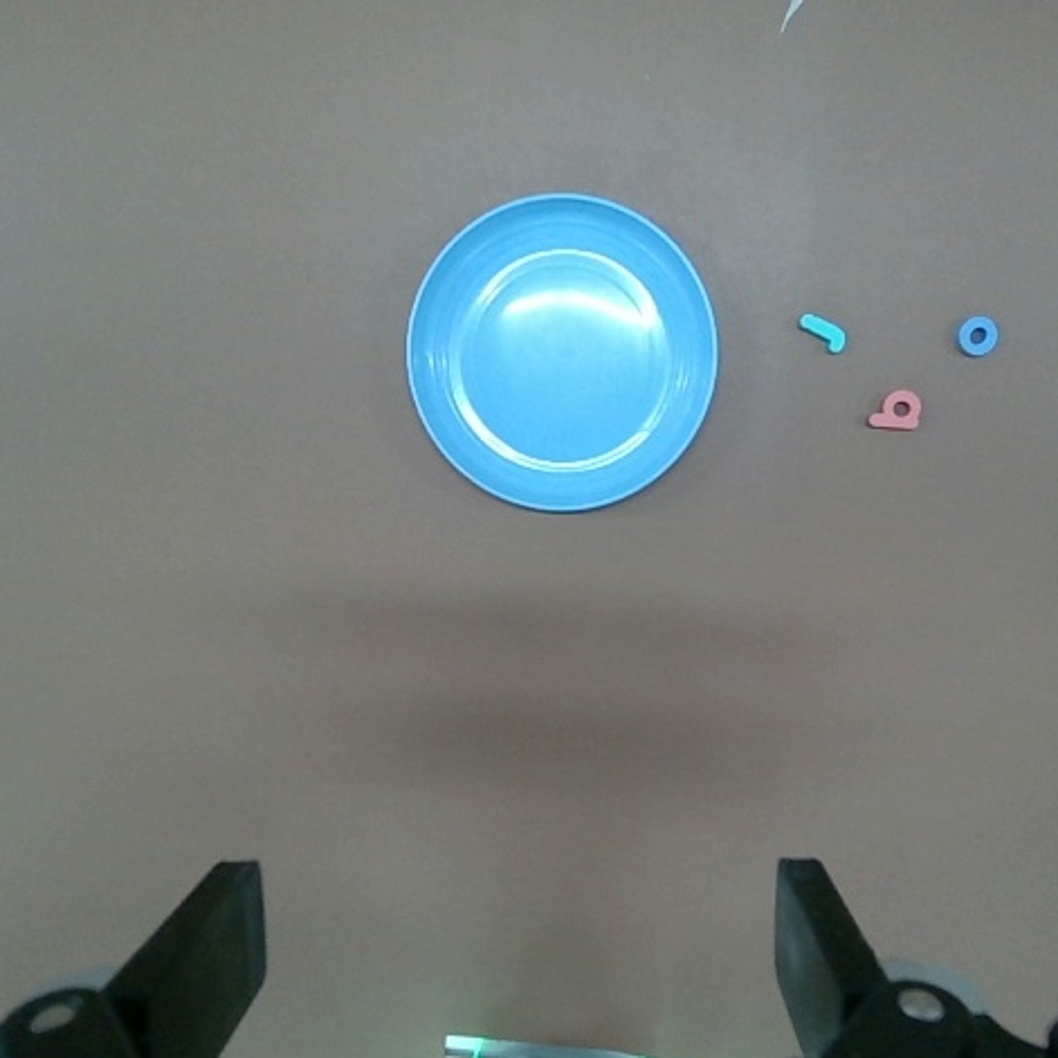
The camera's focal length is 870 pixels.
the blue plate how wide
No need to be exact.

Approx. 8 inches.

